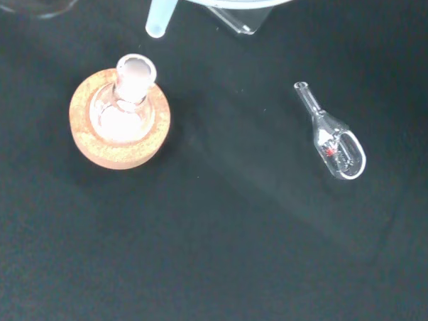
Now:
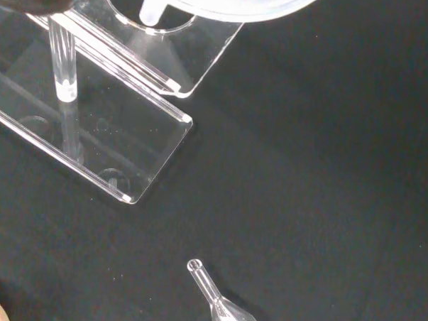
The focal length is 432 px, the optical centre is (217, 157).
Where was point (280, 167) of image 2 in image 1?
[366, 15]
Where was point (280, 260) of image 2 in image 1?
[366, 89]
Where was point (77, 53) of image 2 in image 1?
out of view
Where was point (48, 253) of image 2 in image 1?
[188, 64]
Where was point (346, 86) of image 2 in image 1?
out of view
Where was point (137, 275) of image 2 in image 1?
[255, 89]
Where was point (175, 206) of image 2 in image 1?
[282, 39]
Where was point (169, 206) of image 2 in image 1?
[277, 38]
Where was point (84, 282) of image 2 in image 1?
[216, 89]
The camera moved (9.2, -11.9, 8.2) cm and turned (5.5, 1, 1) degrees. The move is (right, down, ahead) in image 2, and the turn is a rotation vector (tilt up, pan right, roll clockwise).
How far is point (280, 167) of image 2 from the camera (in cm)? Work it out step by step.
Match in image 1: (366, 15)
Lens distortion: small
Corrected for the turn = (366, 15) rotated by (-5.5, -1, -1) degrees = (352, 58)
Disparity in y = 58 - 167 = -109 px
Pixels from centre = 58 - 157 = -99 px
Depth = (focal length * move down - pixels from centre * move ahead) / disparity = (432 * (-11.9) - (-99) * 8.2) / (-109) = (-5140.8 - (-811.8)) / (-109) = -4329 / (-109) = 39.7 cm
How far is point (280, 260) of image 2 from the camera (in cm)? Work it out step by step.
Match in image 1: (366, 89)
Lens distortion: small
Corrected for the turn = (366, 89) rotated by (-5.5, -1, -1) degrees = (355, 129)
Disparity in y = 129 - 260 = -131 px
Pixels from centre = 129 - 157 = -28 px
Depth = (focal length * move down - pixels from centre * move ahead) / disparity = (432 * (-11.9) - (-28) * 8.2) / (-131) = (-5140.8 - (-229.6)) / (-131) = -4911.2 / (-131) = 37.5 cm
